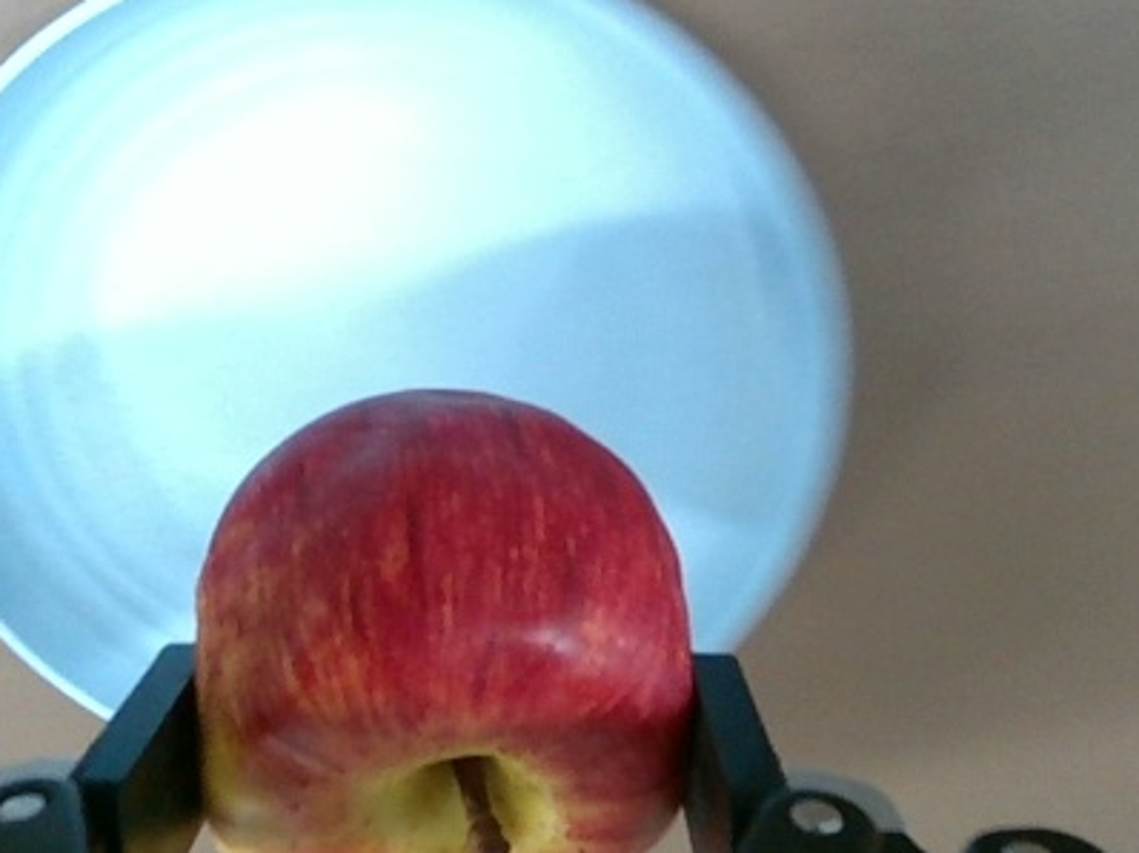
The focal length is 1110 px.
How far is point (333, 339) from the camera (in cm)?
24.9
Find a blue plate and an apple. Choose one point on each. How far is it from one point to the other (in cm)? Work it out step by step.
Blue plate: pixel (307, 198), depth ≈ 23.7 cm
Apple: pixel (445, 668), depth ≈ 12.8 cm
Offset across the image ≈ 7.6 cm
Depth offset = 23.7 − 12.8 = 10.9 cm
Distance = √(offset across the image² + depth offset²) = √(7.6² + 10.9²) = 13.3 cm
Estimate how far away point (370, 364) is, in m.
0.25
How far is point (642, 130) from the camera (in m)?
0.23
